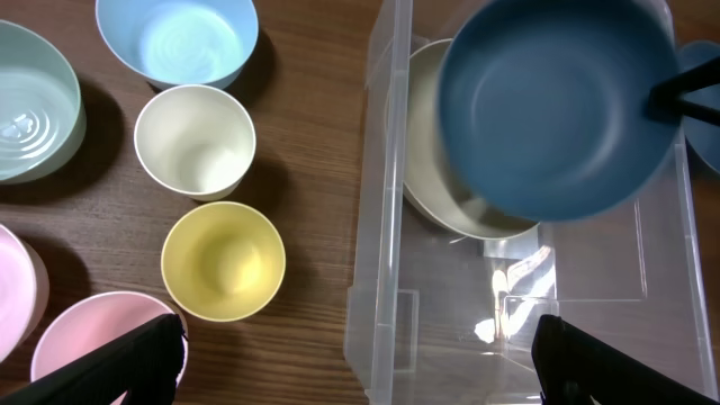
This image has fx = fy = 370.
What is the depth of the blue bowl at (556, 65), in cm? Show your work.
Physical span ≈ 17.7 cm
Edges: (439, 110), (646, 110)
Apparent span = 646 - 439 = 207 px
Distance from the camera = focal length × physical span / apparent span = 370 × 17.7 / 207 = 31.6 cm
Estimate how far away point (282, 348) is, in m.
0.311
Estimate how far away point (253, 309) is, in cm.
24.4
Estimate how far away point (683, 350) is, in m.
0.301
